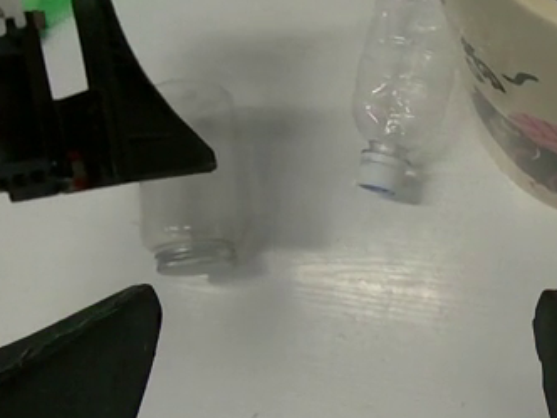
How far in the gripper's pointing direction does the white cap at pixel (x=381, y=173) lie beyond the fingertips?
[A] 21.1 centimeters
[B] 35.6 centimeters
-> A
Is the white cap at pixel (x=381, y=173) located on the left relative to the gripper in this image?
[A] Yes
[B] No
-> B
